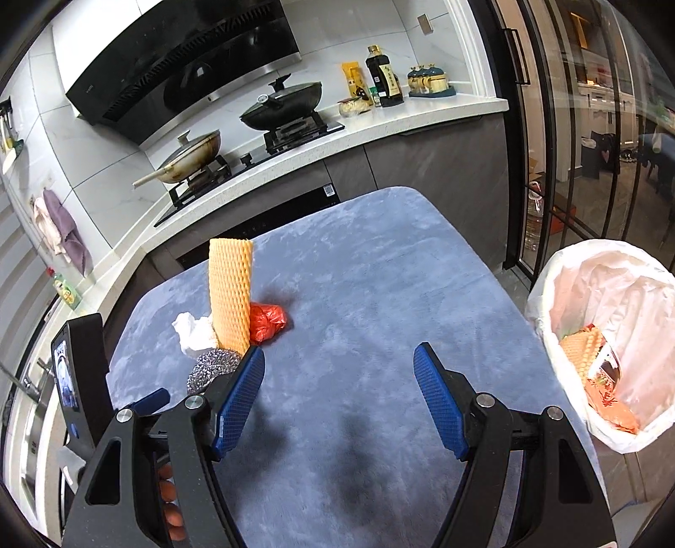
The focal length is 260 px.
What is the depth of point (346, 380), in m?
0.222
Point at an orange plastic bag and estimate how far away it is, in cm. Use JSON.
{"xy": [268, 318], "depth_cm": 27.2}
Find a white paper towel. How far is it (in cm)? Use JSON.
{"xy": [198, 337], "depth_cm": 25.6}
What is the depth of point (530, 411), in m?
0.143
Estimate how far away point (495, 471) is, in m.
0.046
